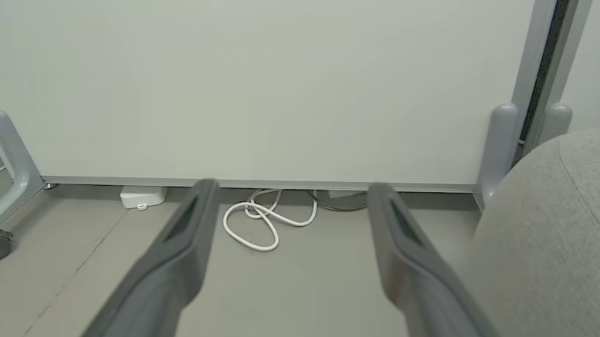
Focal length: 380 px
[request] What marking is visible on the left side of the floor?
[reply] A thin, dark line
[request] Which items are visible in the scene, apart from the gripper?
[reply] White panels, a white cable, a small white box, a rounded grey upholstered item and grey supports
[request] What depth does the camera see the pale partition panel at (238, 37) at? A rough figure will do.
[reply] I'd estimate 0.60m.
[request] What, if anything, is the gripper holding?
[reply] Nothing
